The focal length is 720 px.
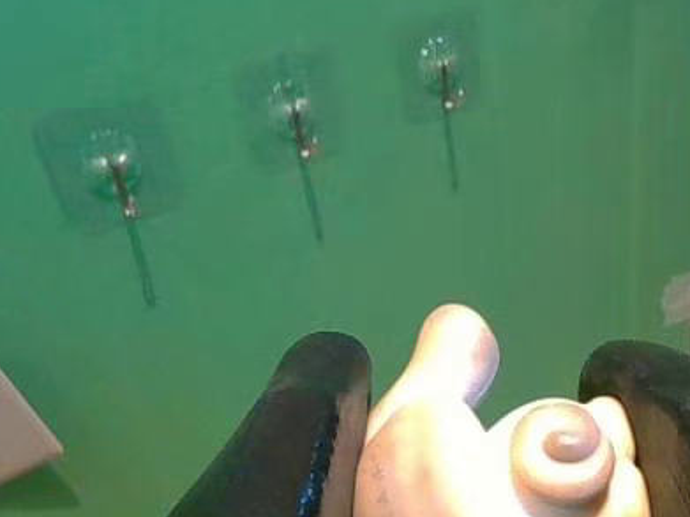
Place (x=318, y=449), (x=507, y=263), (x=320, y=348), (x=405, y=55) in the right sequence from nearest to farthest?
(x=318, y=449)
(x=320, y=348)
(x=405, y=55)
(x=507, y=263)

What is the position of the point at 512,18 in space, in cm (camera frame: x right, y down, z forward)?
(9.6, -13.6, 40.9)

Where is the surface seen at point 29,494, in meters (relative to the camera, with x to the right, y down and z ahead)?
(-0.146, 0.111, 0.347)

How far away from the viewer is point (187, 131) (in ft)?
1.11

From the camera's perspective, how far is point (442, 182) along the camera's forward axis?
1.363 ft

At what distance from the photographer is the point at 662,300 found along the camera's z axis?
1.838ft

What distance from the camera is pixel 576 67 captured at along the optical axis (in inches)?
17.41

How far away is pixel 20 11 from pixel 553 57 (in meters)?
0.28

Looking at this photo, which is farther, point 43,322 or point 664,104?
point 664,104

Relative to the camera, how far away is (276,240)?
0.37m

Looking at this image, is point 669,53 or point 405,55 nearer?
point 405,55

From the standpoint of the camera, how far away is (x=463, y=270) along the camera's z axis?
17.37 inches

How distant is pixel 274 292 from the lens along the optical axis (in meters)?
0.38

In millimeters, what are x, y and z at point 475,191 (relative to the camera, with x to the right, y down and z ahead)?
(79, -40, 429)

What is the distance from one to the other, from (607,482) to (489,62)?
0.36 metres

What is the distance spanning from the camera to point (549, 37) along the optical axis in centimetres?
42.5

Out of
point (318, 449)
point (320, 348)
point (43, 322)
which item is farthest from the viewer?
point (43, 322)

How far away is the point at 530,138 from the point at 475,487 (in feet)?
1.28

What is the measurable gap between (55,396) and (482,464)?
0.992 ft

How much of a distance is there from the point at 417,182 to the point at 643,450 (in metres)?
0.33

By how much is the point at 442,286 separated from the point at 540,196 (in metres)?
0.09

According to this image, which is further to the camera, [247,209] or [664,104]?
[664,104]

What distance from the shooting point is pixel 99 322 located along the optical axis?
1.120 feet
